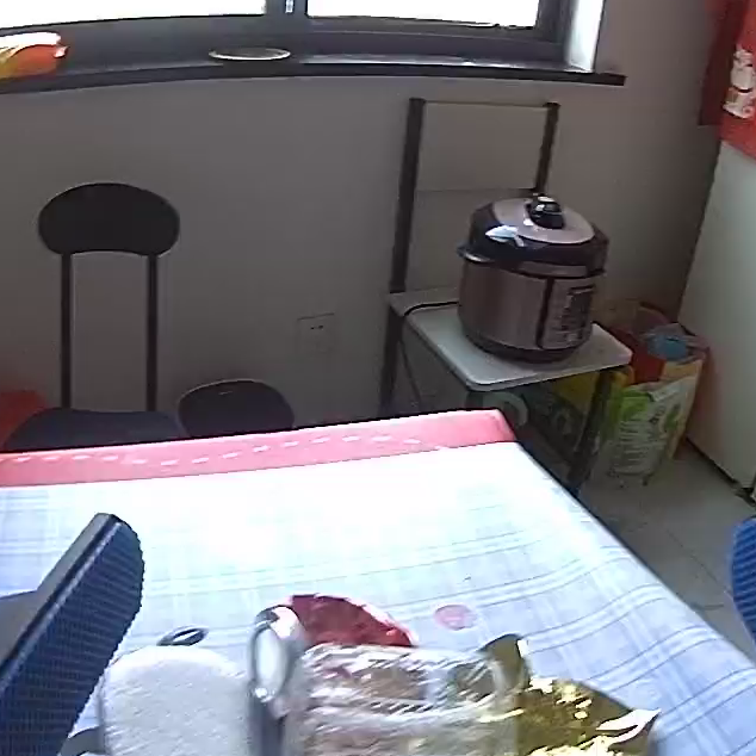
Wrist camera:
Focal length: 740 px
> If image x increased to the left instead, would the x of the red wrapper at (x=348, y=614) minus the x of the gold foil wrapper at (x=575, y=745) be positive or negative?
positive
> If the camera panned right, would the pressure cooker's distance from the centre of the view grow?
no
> If the arm must stay on the far side of the red wrapper at (x=348, y=614) from the pressure cooker, which side of the red wrapper at (x=348, y=614) should it be on, right or left?
left
> Would the camera flash's light be stronger by the time it reached the pressure cooker than at the gold foil wrapper at (x=575, y=745)?
no
> Suppose a sound pulse were emitted from the camera. Which would it hit later, the pressure cooker or the gold foil wrapper at (x=575, y=745)?
the pressure cooker
